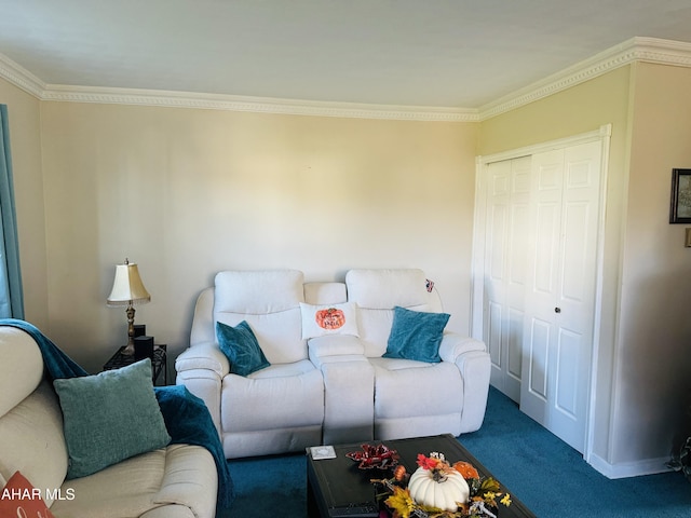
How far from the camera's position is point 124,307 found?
3691mm

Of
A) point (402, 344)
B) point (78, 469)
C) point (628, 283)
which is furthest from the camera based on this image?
point (402, 344)

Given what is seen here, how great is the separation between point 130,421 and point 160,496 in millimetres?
413

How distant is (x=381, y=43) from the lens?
2.57 meters

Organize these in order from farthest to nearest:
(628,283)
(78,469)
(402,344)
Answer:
1. (402,344)
2. (628,283)
3. (78,469)

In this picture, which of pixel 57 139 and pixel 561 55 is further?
pixel 57 139

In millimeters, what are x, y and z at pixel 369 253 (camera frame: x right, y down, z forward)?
(216, -53, 4145)

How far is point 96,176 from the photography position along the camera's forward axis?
3617 millimetres

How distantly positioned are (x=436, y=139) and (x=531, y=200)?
111 centimetres

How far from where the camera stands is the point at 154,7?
2135 mm

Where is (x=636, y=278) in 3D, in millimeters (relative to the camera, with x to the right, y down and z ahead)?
(1660, 114, 2664)

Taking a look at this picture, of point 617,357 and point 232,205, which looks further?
point 232,205

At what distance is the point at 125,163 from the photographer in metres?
3.66

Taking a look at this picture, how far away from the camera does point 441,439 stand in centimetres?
234

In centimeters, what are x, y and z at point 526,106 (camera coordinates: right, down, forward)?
(138, -117, 356)

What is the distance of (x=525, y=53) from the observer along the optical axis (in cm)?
274

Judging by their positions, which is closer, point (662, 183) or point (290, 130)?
point (662, 183)

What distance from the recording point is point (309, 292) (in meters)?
3.70

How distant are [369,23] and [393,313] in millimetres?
2156

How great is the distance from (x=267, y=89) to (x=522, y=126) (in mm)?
1983

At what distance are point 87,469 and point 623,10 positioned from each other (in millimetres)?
3070

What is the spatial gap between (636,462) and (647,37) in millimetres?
2402

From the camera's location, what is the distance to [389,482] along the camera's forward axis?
1833 mm
